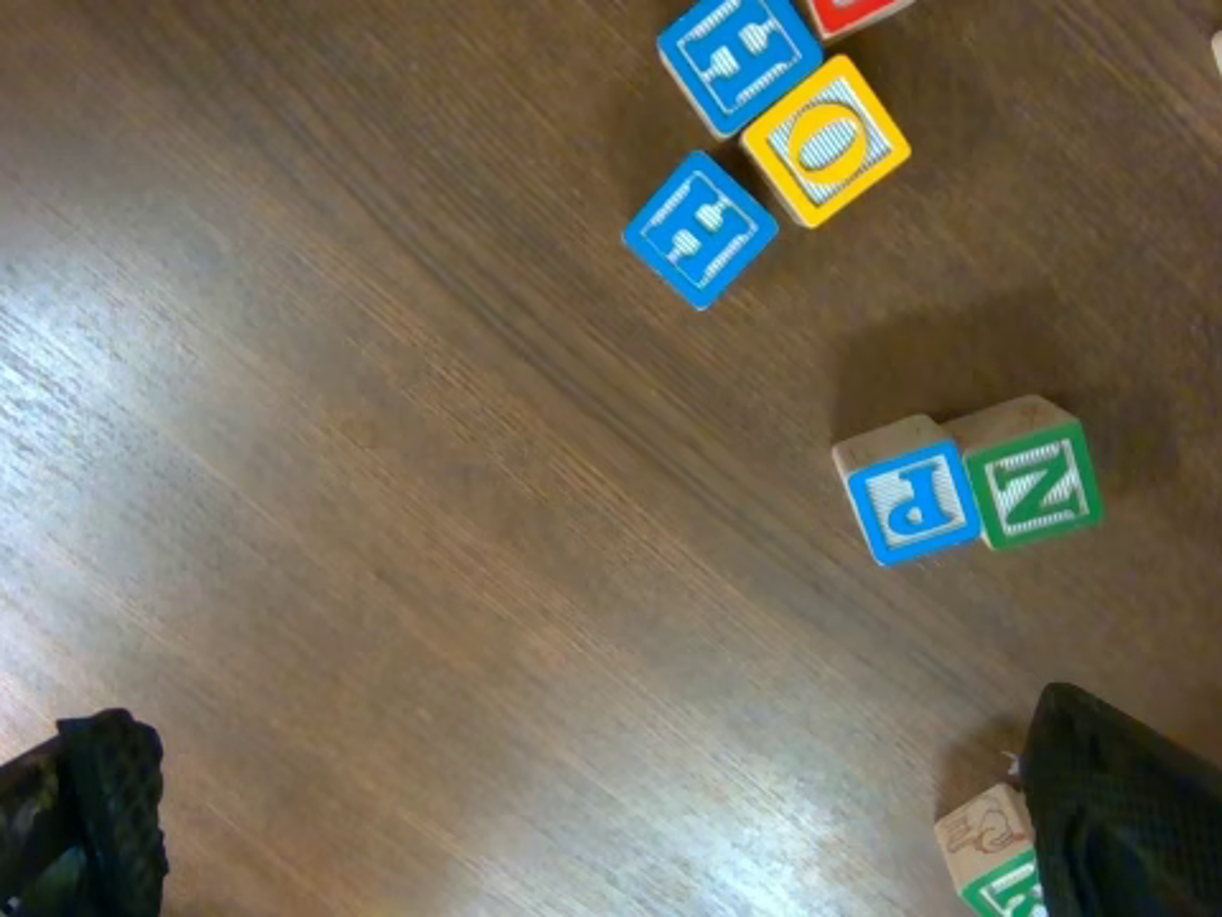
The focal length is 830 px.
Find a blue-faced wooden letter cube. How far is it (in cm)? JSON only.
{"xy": [698, 233], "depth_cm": 21.6}
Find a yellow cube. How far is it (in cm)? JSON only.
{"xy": [828, 143], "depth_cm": 20.4}
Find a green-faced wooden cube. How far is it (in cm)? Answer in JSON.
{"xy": [1019, 441], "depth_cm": 21.8}
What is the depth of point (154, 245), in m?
0.274
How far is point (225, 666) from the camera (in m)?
0.321
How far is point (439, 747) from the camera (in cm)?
31.6
